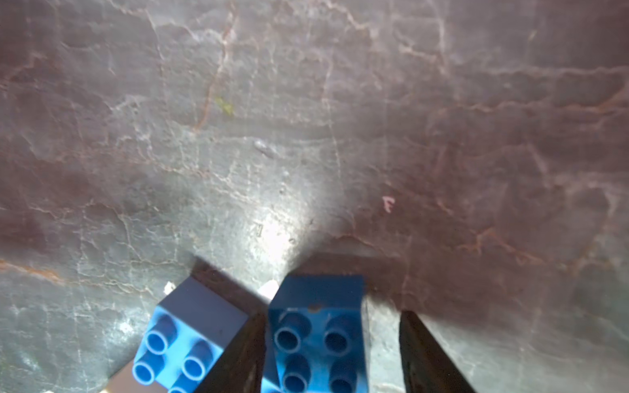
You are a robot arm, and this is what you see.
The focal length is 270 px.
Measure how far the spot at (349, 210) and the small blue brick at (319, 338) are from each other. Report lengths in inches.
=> about 1.6in
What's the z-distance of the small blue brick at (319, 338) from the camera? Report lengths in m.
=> about 0.094m
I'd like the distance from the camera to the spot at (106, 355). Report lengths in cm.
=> about 15.2cm
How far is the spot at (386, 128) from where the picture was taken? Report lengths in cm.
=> about 9.0cm
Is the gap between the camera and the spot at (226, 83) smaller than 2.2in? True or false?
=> false
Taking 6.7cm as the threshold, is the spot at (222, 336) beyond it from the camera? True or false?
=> true
